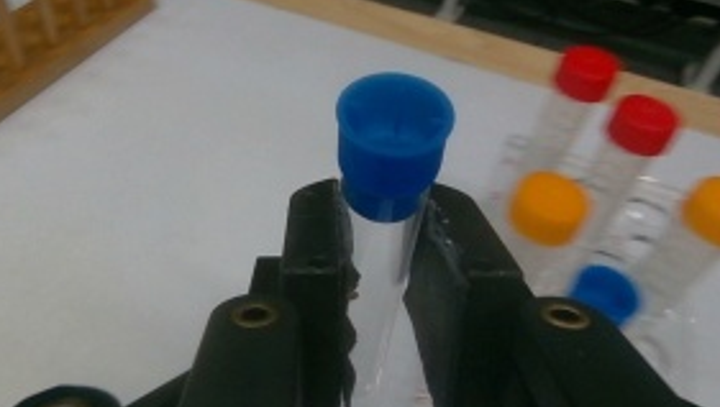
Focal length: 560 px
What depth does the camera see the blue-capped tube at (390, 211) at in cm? About 7.8 centimeters from the camera.
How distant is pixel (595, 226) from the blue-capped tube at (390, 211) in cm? I get 16.1 centimeters.
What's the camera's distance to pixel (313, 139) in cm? Depth: 35.0 centimeters.
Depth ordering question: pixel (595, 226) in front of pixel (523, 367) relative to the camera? no
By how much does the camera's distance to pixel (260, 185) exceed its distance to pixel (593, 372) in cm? Looks like 25.3 centimeters.
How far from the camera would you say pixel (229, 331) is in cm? Pixel (229, 331) sits about 6.6 centimeters away.
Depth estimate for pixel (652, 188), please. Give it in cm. Depth: 35.8 centimeters.
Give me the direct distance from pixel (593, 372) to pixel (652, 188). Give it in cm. They're about 33.6 centimeters apart.
